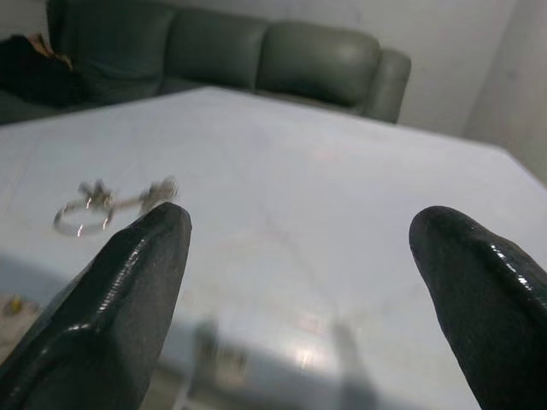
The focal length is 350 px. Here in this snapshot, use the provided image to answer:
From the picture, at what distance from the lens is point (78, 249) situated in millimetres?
245

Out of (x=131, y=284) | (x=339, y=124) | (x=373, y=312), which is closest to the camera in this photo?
(x=131, y=284)

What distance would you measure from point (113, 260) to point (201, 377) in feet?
0.470

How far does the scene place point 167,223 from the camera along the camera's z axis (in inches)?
3.34

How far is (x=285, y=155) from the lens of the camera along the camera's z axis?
0.515 metres

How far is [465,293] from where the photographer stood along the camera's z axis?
0.076 metres

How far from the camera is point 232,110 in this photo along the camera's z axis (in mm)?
753

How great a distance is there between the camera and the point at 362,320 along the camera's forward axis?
0.753ft

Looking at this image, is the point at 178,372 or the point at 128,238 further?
the point at 178,372

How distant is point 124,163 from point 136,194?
0.267ft

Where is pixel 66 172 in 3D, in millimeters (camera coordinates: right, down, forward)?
(-207, -29, 346)

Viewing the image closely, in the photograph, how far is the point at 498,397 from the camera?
0.220 feet

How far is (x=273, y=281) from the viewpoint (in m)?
0.251

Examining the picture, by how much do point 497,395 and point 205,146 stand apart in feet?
1.515

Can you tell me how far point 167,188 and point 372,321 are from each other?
229 millimetres

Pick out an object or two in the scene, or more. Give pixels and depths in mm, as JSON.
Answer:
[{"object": "keys", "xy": [102, 202], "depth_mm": 305}]

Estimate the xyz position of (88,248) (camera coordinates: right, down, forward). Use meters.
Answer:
(-0.132, 0.033, 0.248)

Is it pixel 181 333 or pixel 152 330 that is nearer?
pixel 152 330
